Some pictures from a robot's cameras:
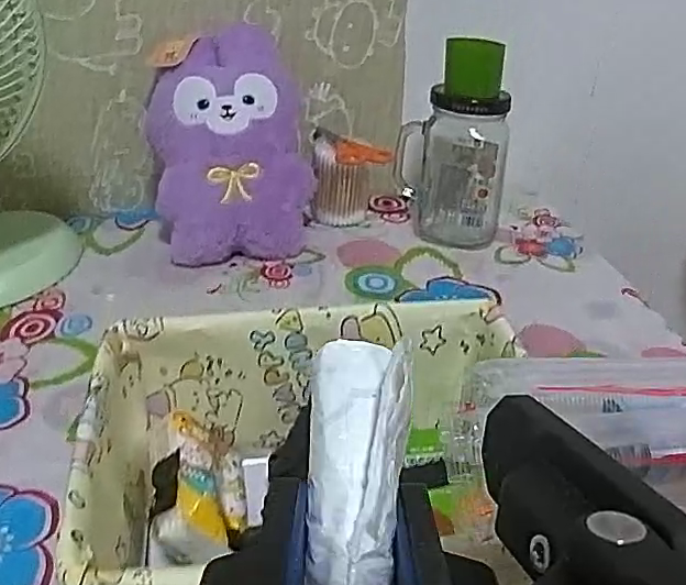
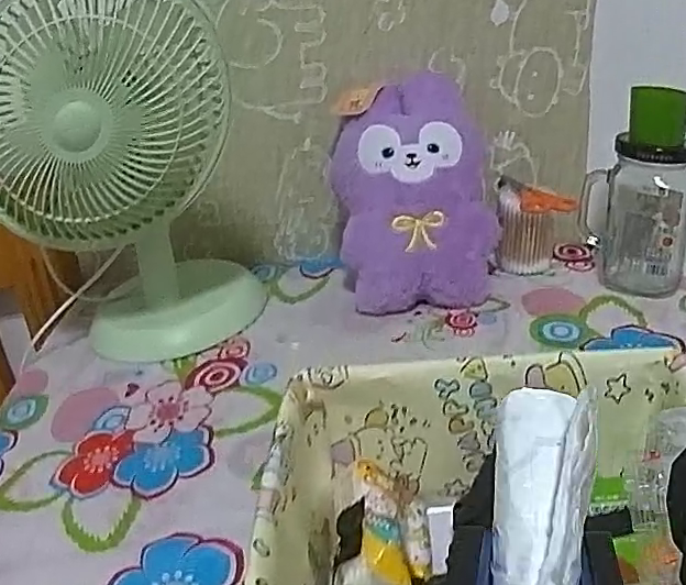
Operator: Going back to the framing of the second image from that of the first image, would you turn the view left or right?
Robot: left
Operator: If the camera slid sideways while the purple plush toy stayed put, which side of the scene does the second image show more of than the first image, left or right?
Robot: left
